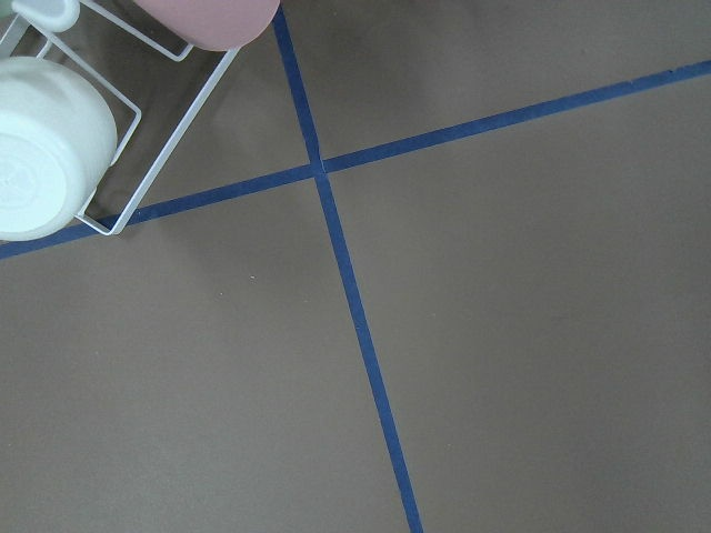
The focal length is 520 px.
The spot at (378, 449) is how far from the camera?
39.3 cm
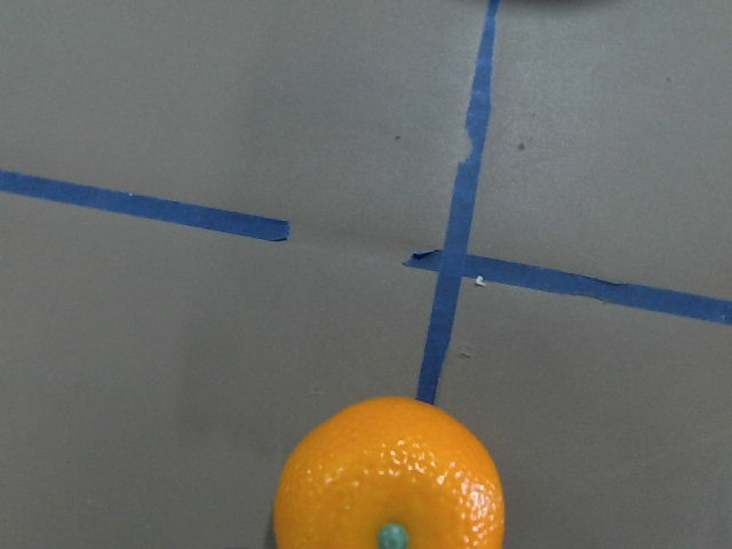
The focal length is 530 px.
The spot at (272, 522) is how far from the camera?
20.9 cm
